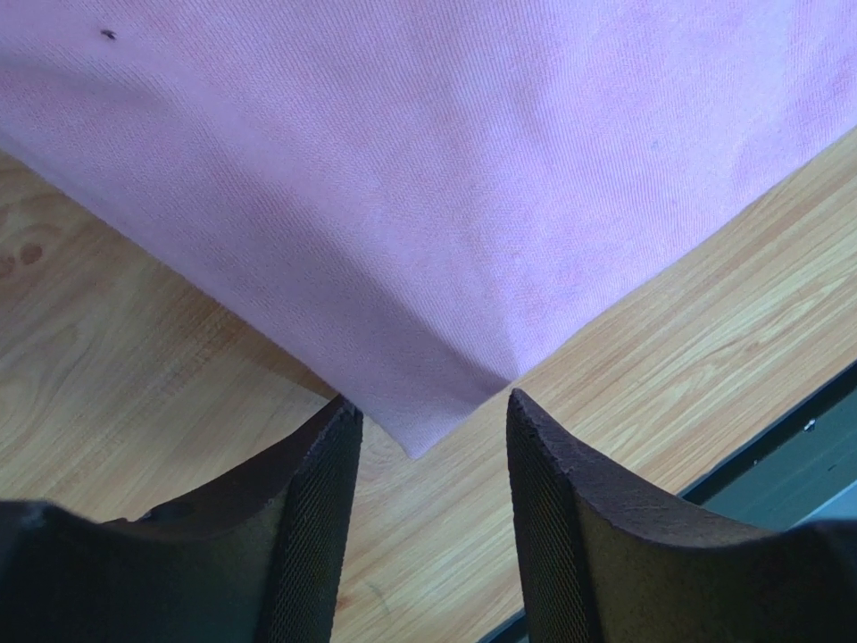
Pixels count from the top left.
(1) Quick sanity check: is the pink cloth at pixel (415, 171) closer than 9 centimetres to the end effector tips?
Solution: Yep
